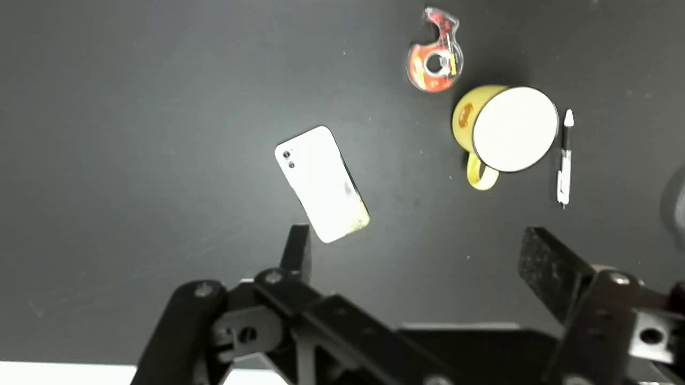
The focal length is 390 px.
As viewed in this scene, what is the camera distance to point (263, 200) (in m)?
0.52

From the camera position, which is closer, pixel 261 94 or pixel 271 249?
pixel 261 94

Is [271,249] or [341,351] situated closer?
[341,351]

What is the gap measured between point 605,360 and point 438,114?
453mm

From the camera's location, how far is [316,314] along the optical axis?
0.301ft

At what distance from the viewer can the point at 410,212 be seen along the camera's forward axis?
54.5 cm

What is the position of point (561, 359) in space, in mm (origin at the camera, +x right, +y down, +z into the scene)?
(41, 32, 75)

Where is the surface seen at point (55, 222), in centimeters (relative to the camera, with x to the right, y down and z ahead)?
(-37.1, 3.6, 50.6)

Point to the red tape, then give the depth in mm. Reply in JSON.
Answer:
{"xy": [442, 45], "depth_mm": 462}

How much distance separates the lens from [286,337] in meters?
0.11

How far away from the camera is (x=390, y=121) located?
50.0 cm

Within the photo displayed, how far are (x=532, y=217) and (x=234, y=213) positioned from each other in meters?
0.42

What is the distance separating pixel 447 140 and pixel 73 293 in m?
0.55

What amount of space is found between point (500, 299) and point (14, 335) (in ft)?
2.33

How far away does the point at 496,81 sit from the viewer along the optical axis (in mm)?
493

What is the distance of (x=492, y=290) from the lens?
1.972 feet

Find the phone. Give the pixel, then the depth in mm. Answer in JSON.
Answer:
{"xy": [324, 182], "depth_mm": 515}

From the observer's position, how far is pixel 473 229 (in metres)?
0.56

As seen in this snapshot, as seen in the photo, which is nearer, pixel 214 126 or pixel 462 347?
pixel 462 347
